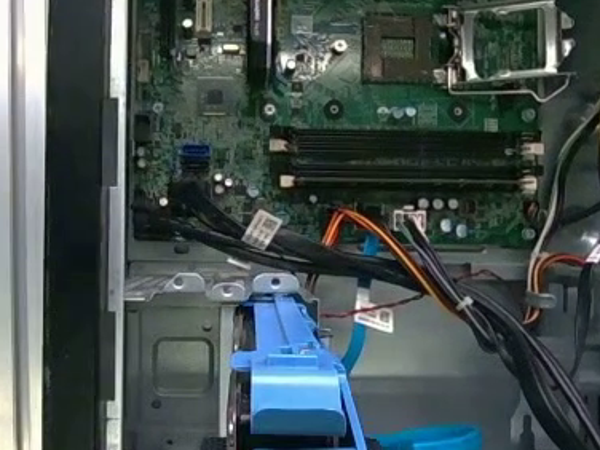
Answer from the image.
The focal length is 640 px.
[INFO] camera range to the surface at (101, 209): 21.5 cm
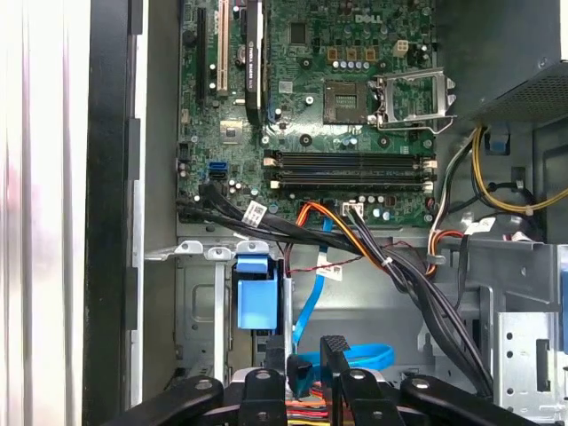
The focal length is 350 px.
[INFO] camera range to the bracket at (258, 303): 18.9 cm
